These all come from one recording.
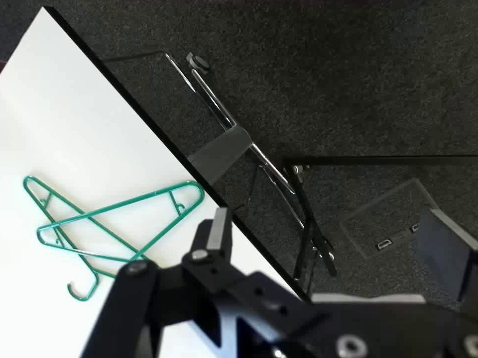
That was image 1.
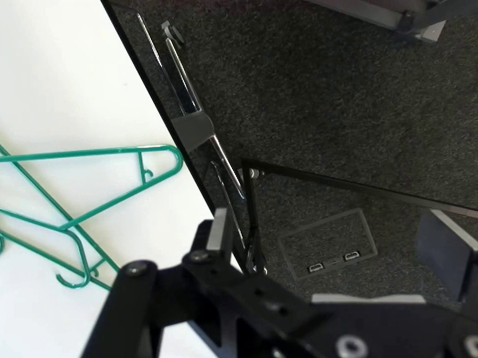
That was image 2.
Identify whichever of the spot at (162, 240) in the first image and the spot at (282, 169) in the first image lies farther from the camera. the spot at (282, 169) in the first image
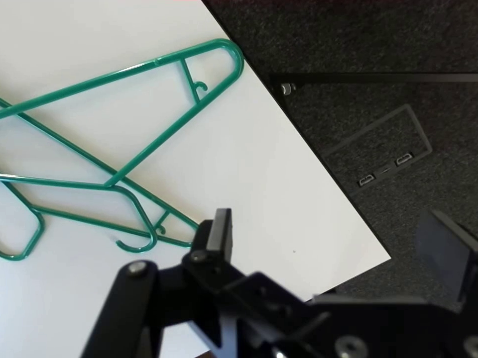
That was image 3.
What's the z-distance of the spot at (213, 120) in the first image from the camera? 135.8 centimeters
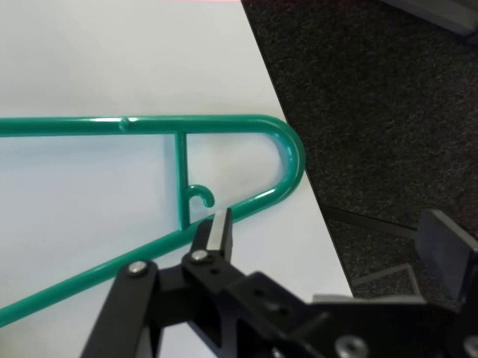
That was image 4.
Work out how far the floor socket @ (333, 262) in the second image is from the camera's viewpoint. 132.8 centimeters
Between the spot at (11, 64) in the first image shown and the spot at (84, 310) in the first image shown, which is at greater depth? the spot at (84, 310) in the first image shown
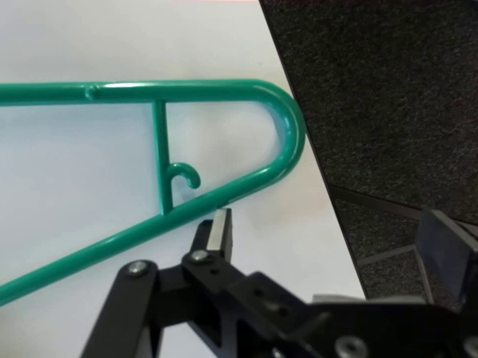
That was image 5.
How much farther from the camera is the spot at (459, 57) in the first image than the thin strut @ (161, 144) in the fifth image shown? 90.5 centimeters
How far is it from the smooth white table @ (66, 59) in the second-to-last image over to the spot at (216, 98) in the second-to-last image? 7.5 centimeters
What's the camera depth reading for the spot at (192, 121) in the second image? 94.9 centimeters
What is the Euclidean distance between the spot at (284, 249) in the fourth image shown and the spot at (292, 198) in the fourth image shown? 2.8 centimeters
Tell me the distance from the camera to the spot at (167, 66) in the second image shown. 120.7 centimeters
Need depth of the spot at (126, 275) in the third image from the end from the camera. 10.6 centimeters
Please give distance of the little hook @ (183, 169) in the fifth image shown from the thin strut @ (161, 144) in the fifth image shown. 1.4 centimeters
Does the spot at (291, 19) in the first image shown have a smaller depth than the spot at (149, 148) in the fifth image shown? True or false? false
